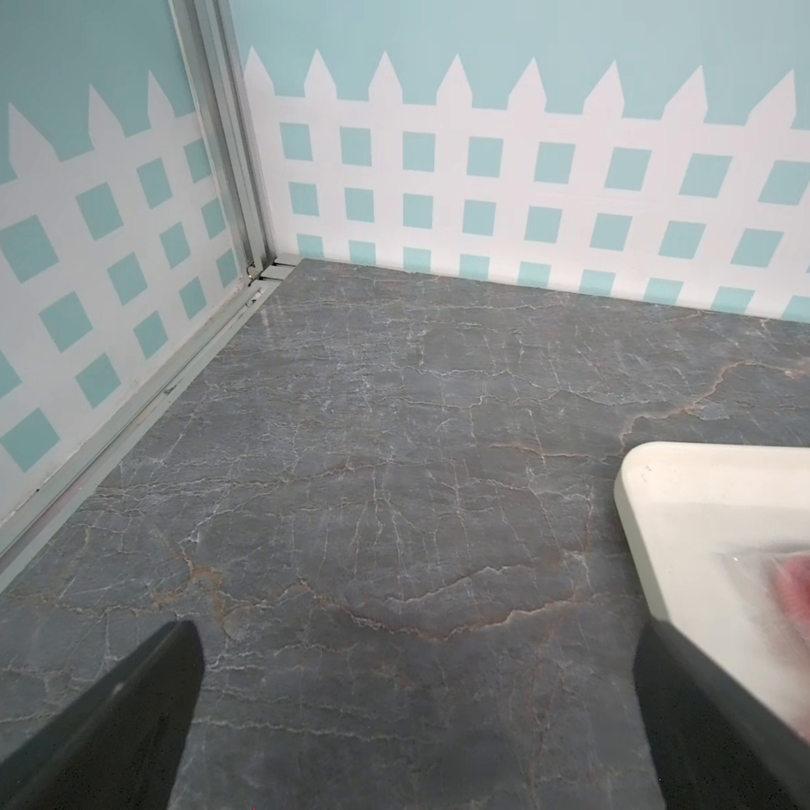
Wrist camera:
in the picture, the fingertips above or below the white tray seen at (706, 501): below
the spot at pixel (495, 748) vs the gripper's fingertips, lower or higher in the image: lower
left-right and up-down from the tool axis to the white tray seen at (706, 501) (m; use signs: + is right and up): [0.154, -0.068]
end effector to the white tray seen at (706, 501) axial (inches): 5.0
